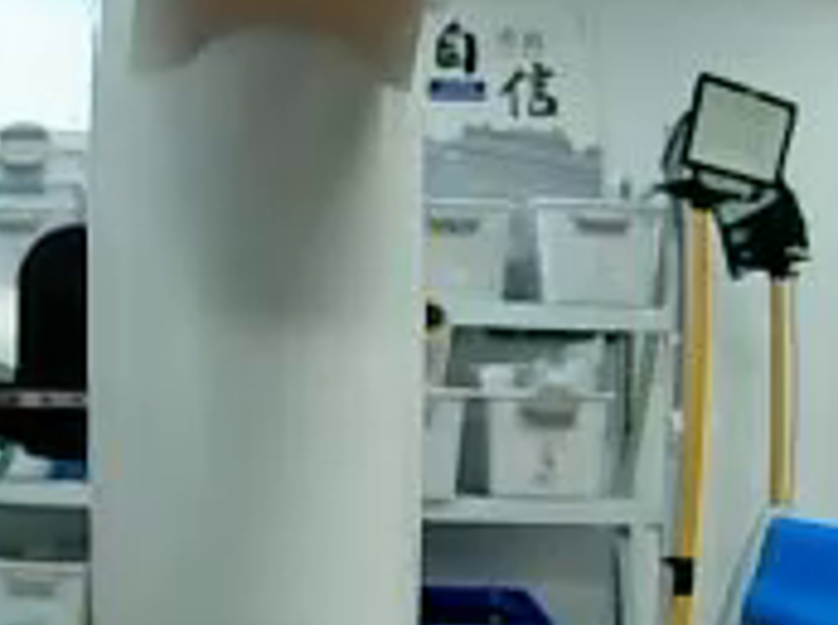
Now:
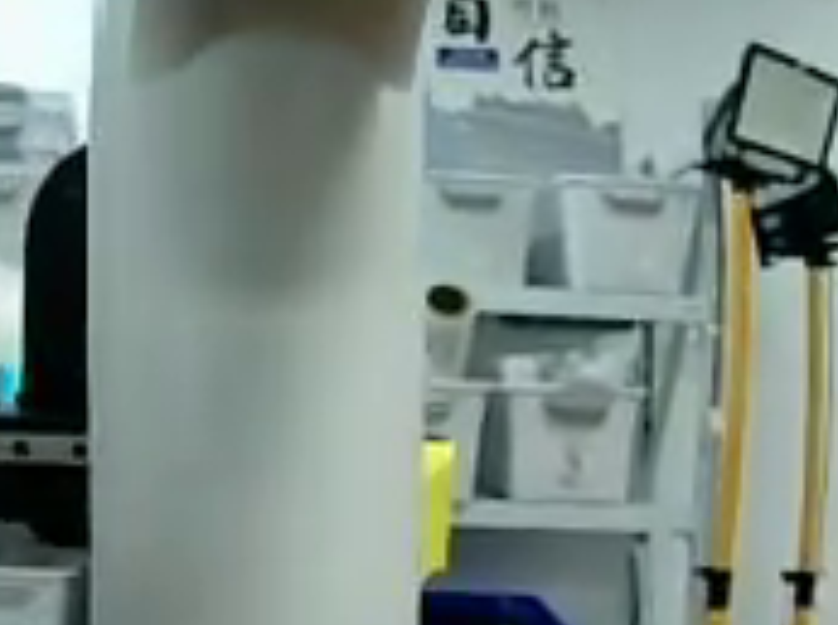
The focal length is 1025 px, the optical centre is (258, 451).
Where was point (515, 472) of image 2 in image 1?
[495, 471]
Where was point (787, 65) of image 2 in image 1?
[737, 92]
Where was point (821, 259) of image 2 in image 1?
[783, 270]
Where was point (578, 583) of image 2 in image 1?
[565, 577]
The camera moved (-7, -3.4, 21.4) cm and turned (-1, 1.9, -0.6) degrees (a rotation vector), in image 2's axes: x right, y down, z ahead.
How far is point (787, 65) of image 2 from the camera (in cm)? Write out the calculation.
Match in image 1: (737, 92)
Lens distortion: too large to triangulate
Depth ≈ 163.2 cm
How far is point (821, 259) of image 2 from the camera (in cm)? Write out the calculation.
Match in image 1: (783, 270)
Lens distortion: too large to triangulate
Depth ≈ 194.0 cm
